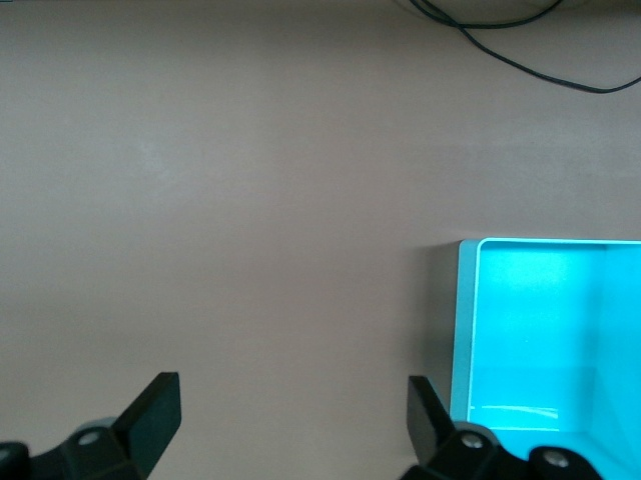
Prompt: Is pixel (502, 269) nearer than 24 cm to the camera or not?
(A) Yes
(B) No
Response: (B)

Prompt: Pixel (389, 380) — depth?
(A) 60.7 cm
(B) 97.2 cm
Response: (A)

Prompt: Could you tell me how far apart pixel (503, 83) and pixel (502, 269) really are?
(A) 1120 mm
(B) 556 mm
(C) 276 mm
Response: (C)

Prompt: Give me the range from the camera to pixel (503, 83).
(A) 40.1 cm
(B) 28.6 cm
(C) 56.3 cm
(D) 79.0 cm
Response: (C)

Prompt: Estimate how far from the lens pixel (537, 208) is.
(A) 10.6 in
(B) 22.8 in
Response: (B)

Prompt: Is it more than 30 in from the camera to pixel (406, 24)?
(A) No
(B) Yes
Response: (A)

